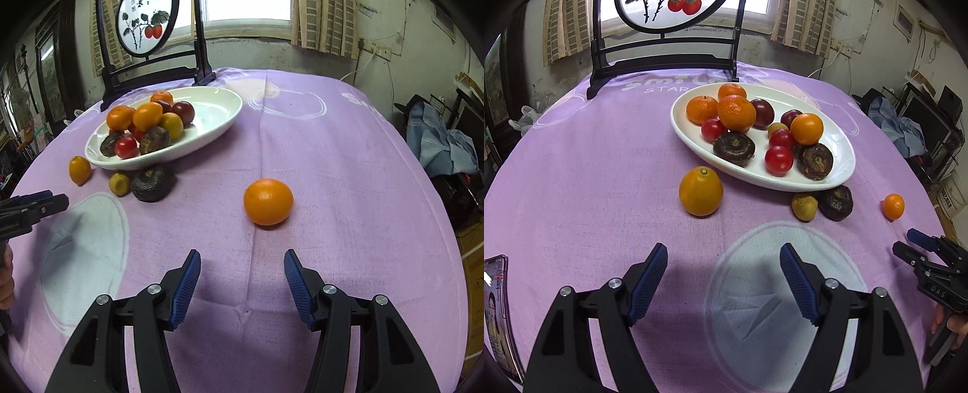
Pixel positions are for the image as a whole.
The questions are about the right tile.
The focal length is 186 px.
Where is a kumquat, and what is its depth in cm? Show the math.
Pixel: (701, 191)
Edges: (690, 170), (712, 213)
Span in pixels = sqrt((712 - 690)**2 + (213 - 170)**2) = 48 px
Real span ~ 3.9 cm
Distance = focal length * real span / span in pixels = 186 * 3.9 / 48 = 15.1 cm
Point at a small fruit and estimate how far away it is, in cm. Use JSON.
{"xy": [804, 207], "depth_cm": 16.0}
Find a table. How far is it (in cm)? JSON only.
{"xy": [589, 181], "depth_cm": 16.8}
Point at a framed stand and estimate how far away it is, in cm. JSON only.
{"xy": [665, 57], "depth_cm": 33.6}
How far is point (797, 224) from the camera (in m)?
0.169
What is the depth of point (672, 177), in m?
0.184
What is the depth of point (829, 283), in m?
0.070
